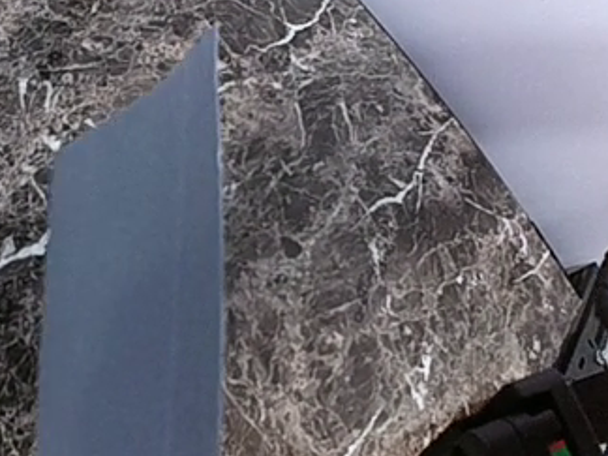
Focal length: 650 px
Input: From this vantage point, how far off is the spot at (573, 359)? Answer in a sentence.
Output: The distance from the camera to the spot at (573, 359) is 58.0cm.
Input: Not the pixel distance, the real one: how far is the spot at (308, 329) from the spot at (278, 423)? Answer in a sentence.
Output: The 3D distance between the spot at (308, 329) and the spot at (278, 423) comes to 6.9cm.
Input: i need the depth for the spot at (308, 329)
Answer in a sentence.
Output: Looking through the camera, the spot at (308, 329) is about 41.4cm away.
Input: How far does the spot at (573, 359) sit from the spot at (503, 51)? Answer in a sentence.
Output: A string stretched from the spot at (503, 51) to the spot at (573, 359) would measure 31.8cm.
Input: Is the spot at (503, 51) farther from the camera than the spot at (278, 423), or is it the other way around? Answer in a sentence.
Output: As for the spot at (503, 51) and the spot at (278, 423), the farther away is the spot at (503, 51).
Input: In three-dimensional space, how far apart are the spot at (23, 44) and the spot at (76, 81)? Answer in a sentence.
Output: The Euclidean distance from the spot at (23, 44) to the spot at (76, 81) measures 4.4cm.
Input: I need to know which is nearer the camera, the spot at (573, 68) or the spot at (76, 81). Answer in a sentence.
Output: Between the spot at (573, 68) and the spot at (76, 81), the one closer to the camera is the spot at (76, 81).
